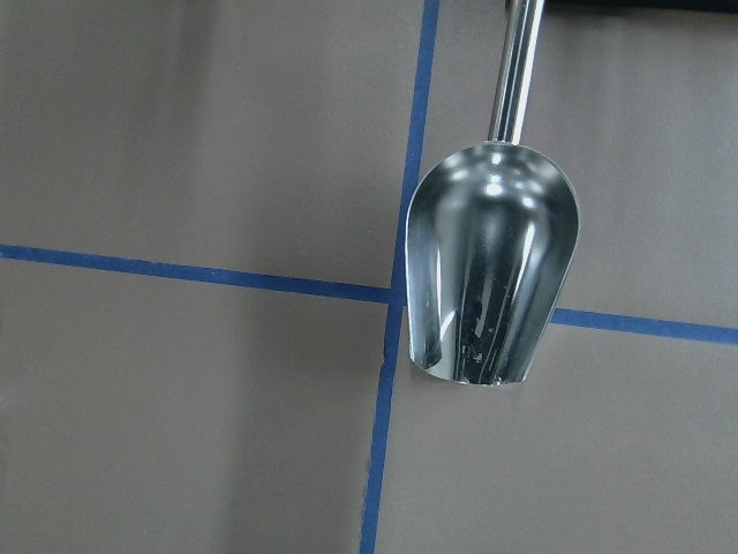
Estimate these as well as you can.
Could you tell me how far apart the metal scoop at (490, 277) and the surface at (577, 169) really are?
9.5 cm
Is it more than 43 cm from the camera to the metal scoop at (490, 277)? (yes/no)
no
how far apart the surface at (487, 411) and the surface at (629, 358)
9.4 cm
